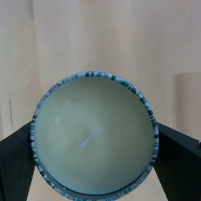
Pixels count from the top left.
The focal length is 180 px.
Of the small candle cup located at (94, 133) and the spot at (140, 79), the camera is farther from the spot at (140, 79).
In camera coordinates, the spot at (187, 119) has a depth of 0.179 meters.
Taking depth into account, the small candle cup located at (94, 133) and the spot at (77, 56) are 0.101 meters apart.
